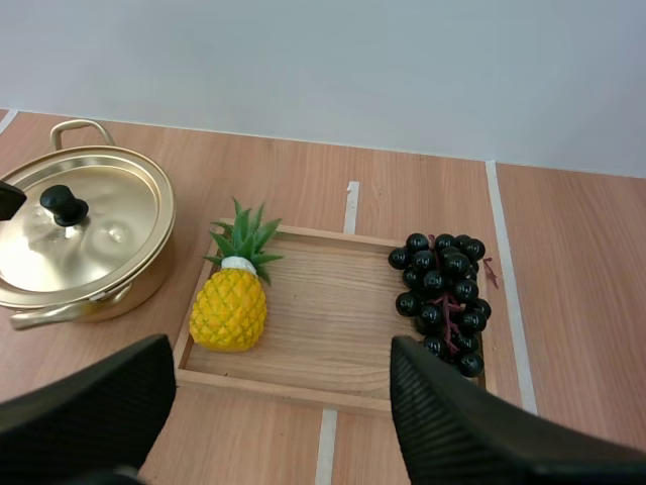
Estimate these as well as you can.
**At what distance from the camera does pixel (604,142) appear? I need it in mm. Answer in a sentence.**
Along the camera's viewing axis, pixel (604,142) is 440 mm out.

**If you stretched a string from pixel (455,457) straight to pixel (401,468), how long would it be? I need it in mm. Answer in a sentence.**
Between pixel (455,457) and pixel (401,468), the distance is 265 mm.

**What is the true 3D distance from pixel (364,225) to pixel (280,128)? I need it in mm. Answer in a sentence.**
Pixel (280,128) lies at a distance from pixel (364,225) of about 167 mm.

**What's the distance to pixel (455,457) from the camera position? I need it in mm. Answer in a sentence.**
The camera sees pixel (455,457) at a depth of 71 mm.

